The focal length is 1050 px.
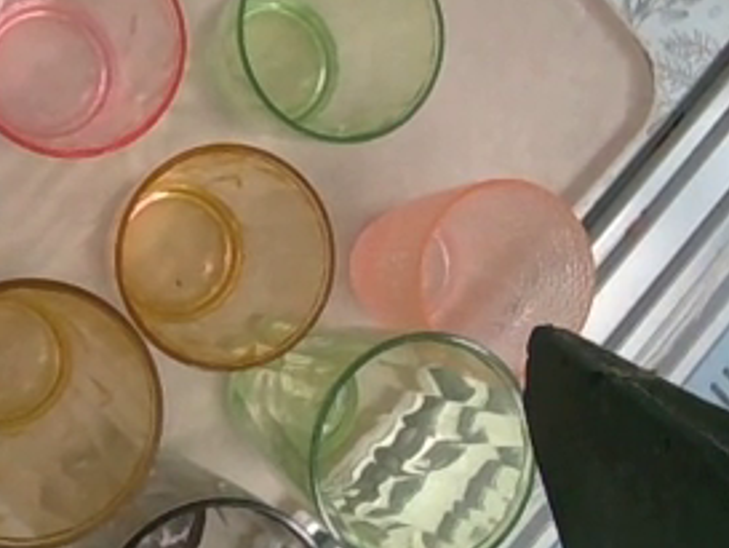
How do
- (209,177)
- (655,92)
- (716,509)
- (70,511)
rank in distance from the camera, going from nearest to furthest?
(716,509)
(70,511)
(209,177)
(655,92)

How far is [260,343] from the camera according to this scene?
1.325 feet

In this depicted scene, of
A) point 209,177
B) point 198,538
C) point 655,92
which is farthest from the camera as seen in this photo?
point 655,92

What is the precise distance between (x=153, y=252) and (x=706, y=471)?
14.65 inches

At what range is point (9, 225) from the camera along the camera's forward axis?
0.433m

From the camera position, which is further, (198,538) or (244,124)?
(244,124)

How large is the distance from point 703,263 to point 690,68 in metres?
0.102

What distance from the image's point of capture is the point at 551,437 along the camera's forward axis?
144mm

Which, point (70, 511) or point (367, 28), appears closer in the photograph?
point (70, 511)

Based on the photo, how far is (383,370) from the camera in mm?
358

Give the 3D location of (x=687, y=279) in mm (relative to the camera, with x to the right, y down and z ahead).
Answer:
(165, 2, 578)

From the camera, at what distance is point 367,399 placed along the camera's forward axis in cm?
35.6

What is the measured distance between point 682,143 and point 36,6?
339 millimetres

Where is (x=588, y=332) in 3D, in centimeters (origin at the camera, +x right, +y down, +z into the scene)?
(11.1, 2.9, 55.6)

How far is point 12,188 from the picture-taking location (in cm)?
43.3

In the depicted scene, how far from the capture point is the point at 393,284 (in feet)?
1.397

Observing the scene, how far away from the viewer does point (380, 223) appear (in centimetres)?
47.6

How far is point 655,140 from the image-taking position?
56.7 cm

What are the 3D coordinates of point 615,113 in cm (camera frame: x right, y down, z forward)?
(12.4, -8.2, 55.1)

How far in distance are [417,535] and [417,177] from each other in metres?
0.196

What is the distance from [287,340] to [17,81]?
0.538 ft

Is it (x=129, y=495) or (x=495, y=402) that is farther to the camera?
(x=495, y=402)

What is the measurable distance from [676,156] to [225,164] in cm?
27.6
